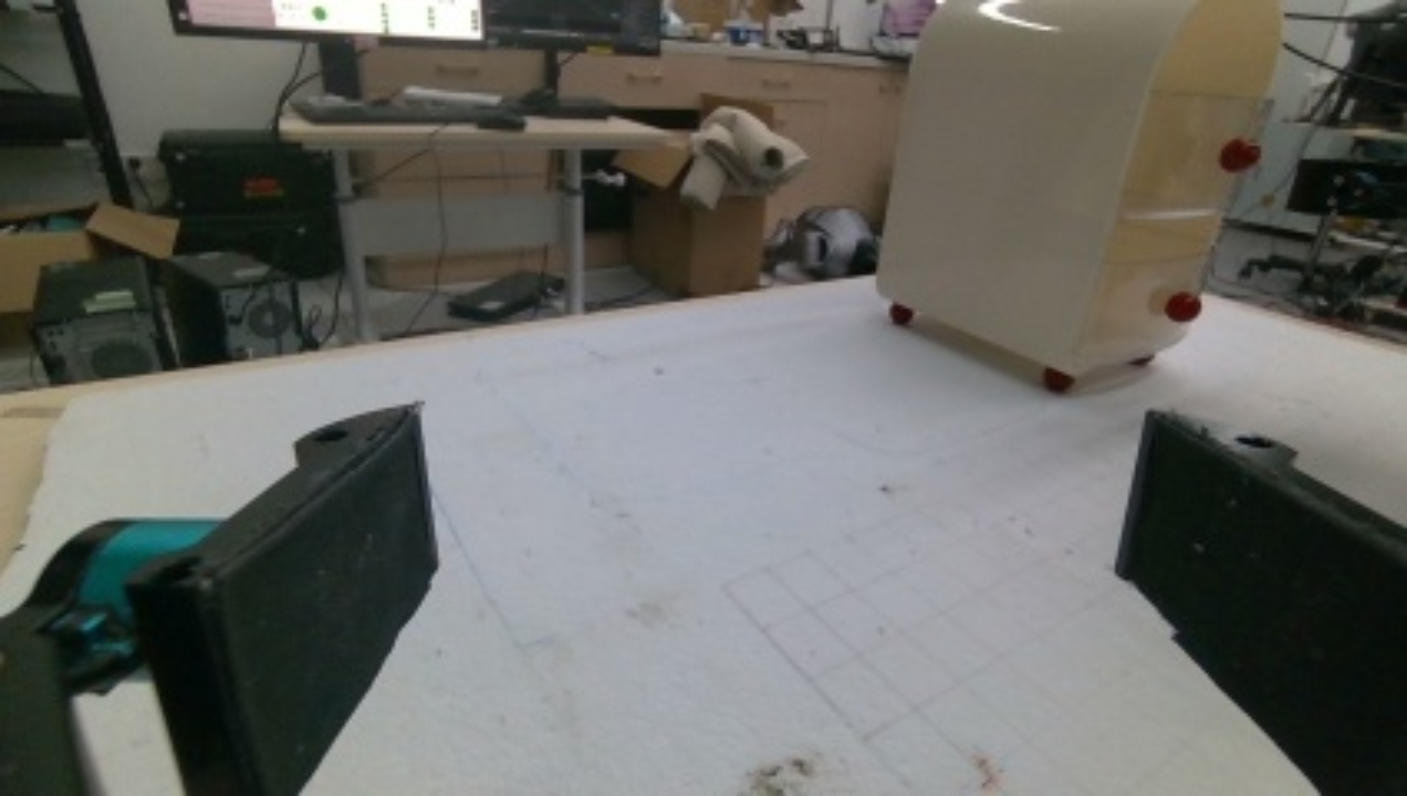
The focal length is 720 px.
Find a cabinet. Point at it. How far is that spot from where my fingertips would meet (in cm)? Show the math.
Where the fingertips would meet: pixel (765, 445), depth: about 11.4 cm
Cabinet: pixel (1063, 184), depth: about 38.7 cm
Ahead = object depth - fingertip depth = 38.7 - 11.4 = 27.3 cm
Right of the fingertips: about 18.5 cm
Down from the fingertips: about -12.3 cm
Straight-line distance = sqrt(ahead^2 + right^2 + down^2) = sqrt(27.3^2 + 18.5^2 + (-12.3)^2) = 35.2 cm
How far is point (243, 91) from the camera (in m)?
2.358
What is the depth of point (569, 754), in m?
0.189
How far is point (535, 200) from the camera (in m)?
2.025
